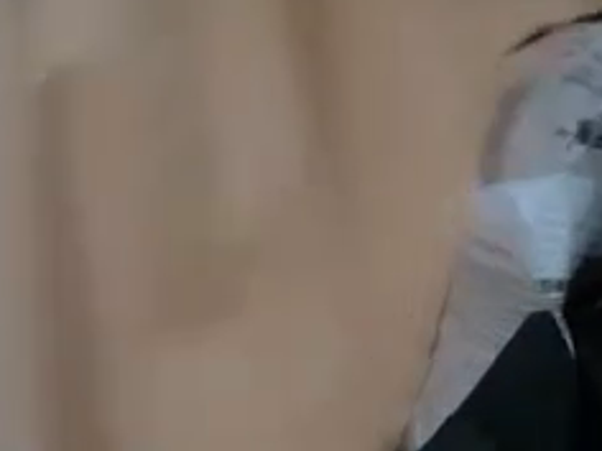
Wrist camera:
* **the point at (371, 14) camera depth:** 16.2 inches
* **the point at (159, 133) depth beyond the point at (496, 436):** 14.1 inches
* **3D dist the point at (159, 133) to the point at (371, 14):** 4.7 inches
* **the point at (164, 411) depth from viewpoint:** 15.0 inches
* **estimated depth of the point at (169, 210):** 16.2 inches
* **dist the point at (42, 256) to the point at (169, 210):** 2.5 inches
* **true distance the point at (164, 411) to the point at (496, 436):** 12.9 inches
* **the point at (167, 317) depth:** 15.5 inches
